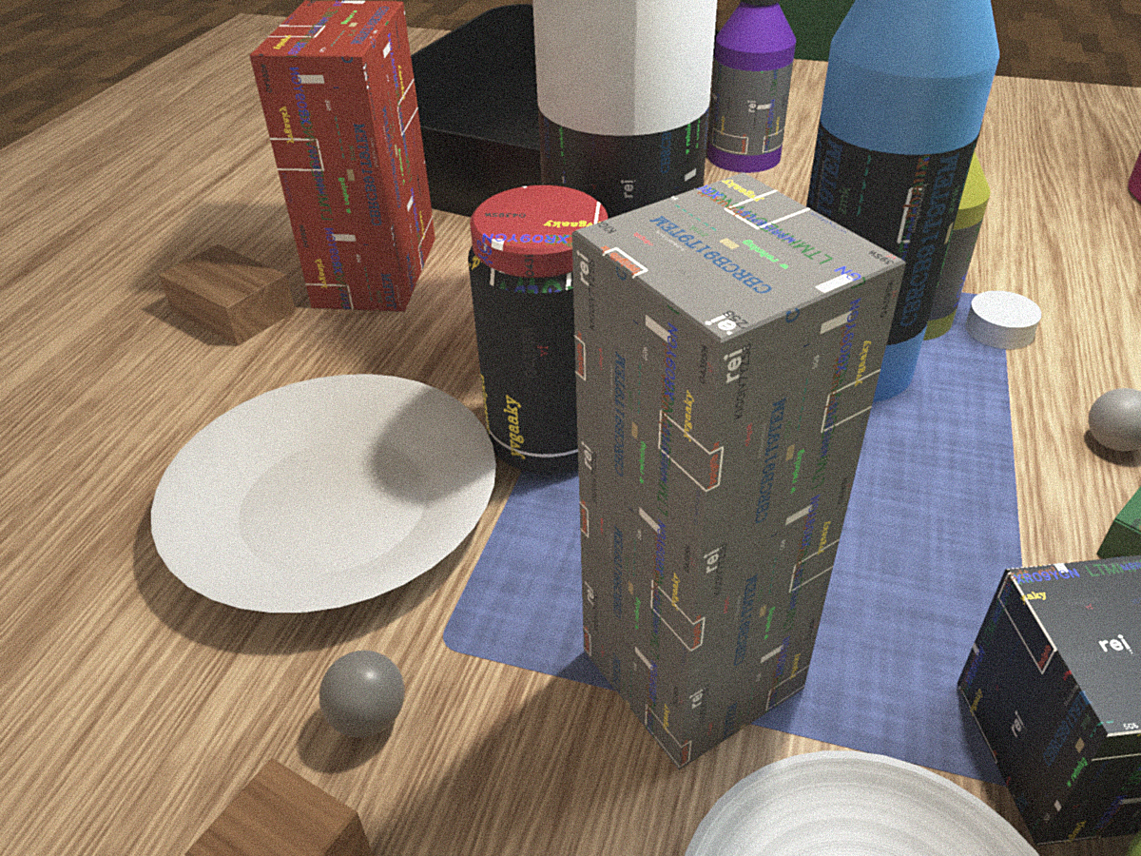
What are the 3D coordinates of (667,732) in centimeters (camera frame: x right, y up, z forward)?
(3.7, -11.8, 36.4)

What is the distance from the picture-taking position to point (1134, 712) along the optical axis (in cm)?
29.9

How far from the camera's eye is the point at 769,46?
0.69 m

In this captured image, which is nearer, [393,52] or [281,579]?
[281,579]

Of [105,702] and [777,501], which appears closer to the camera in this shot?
[777,501]

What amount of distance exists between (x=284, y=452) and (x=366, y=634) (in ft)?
0.44

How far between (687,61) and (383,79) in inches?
7.95

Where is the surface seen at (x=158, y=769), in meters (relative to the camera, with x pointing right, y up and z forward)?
(-0.165, -0.137, 0.375)

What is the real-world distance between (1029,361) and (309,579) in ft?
1.41

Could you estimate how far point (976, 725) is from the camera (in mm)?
380

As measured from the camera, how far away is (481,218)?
429 mm

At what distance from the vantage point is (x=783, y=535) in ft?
1.01

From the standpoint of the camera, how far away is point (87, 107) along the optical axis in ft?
2.94

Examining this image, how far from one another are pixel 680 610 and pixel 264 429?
0.29 metres

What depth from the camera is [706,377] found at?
24.4 centimetres

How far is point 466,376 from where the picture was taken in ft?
1.85

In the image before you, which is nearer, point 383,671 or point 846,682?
point 383,671
